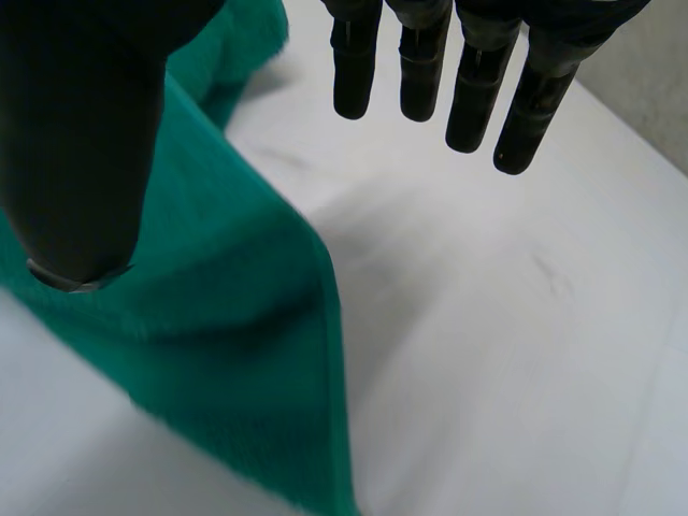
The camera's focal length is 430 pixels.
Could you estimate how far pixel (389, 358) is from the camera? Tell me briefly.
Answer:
0.233 metres or so.
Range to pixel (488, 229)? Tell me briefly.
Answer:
It's about 0.324 metres away.
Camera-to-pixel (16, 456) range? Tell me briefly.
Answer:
0.153 metres.
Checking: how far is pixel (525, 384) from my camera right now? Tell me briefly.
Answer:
Looks like 0.259 metres.
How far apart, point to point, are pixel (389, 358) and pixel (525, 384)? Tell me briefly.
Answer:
Roughly 0.093 metres.
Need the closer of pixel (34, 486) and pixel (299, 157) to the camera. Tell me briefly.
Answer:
That would be pixel (34, 486).
